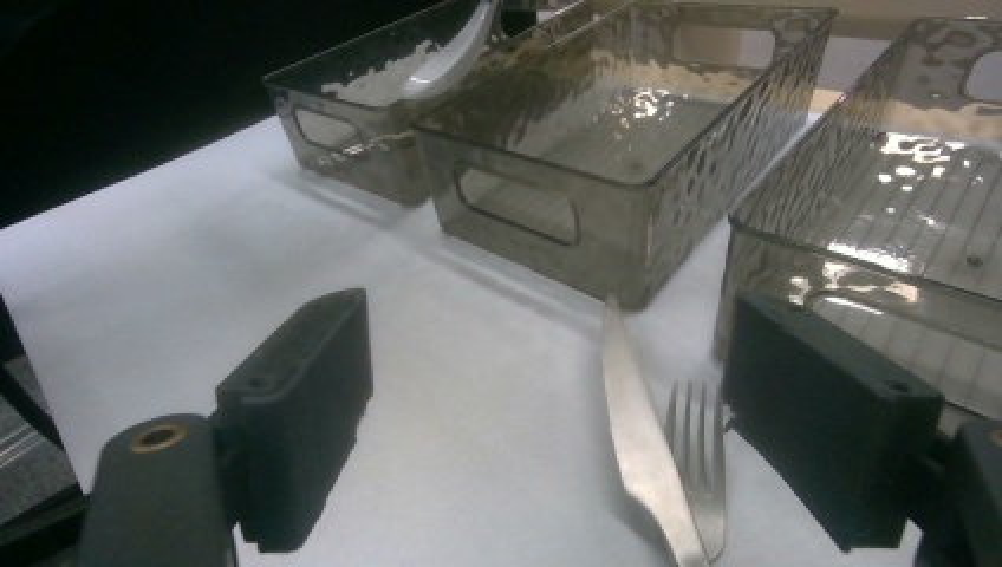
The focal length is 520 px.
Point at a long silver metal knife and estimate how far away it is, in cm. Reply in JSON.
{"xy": [648, 471], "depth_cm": 18.9}
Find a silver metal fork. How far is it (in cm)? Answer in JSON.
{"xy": [693, 412], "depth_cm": 21.9}
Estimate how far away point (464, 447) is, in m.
0.221
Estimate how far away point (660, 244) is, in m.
0.250
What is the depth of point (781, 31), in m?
0.372
